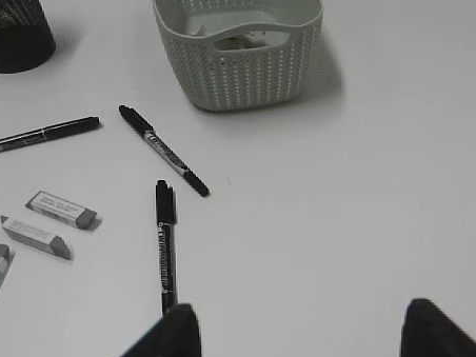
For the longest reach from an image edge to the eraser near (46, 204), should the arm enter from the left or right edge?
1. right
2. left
1
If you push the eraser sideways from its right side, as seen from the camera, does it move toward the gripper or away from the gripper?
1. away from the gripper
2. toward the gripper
1
